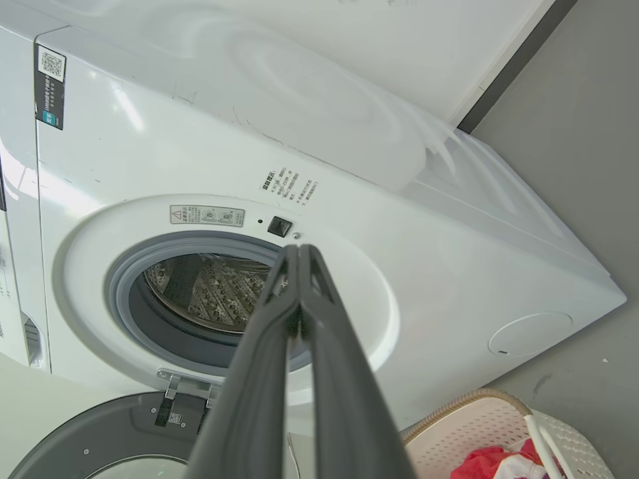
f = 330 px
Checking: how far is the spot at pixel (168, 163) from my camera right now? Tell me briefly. Close to 287 mm.
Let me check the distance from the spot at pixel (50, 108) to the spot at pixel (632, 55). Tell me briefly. Approximately 840 mm.
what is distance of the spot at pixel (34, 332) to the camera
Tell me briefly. The spot at pixel (34, 332) sits about 478 mm away.
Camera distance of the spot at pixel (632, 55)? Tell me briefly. Its depth is about 559 mm.
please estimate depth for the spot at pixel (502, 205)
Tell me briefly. I'd estimate 478 mm.
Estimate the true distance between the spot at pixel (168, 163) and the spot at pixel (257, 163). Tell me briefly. Approximately 81 mm.
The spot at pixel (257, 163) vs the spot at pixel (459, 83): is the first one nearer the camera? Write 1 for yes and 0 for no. 1
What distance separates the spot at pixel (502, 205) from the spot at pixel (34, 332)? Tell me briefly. Roughly 736 mm in a straight line.
